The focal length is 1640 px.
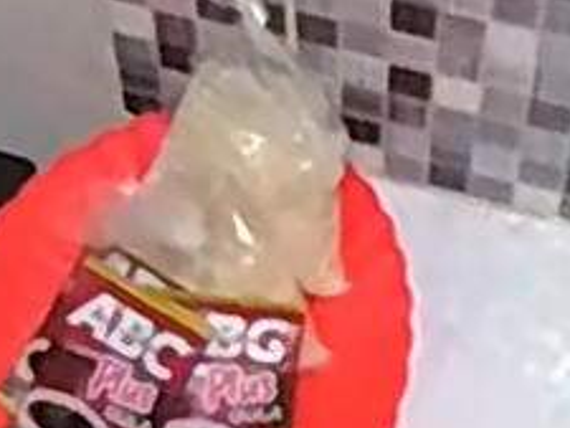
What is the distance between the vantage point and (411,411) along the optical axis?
804mm

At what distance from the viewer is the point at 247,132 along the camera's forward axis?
789 millimetres

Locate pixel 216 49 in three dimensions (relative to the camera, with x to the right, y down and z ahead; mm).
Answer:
(-34, -82, 824)

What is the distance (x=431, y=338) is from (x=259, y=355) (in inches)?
3.77

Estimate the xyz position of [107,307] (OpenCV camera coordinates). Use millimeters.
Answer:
(-83, 44, 787)

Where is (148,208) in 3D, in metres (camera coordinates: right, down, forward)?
(-0.064, -0.003, 0.786)

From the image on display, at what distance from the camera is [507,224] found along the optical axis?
34.24 inches

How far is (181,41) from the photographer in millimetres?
843

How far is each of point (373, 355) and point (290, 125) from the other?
12.3 centimetres

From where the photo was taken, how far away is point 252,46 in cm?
80.5

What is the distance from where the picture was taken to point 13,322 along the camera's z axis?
2.711ft

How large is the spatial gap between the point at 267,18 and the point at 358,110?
0.077m

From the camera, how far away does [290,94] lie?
0.811 m

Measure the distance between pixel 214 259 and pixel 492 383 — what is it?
6.02 inches

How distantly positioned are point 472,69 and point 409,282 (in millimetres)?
116

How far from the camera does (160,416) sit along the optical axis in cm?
77.6

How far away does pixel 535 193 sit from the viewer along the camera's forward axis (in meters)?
0.871
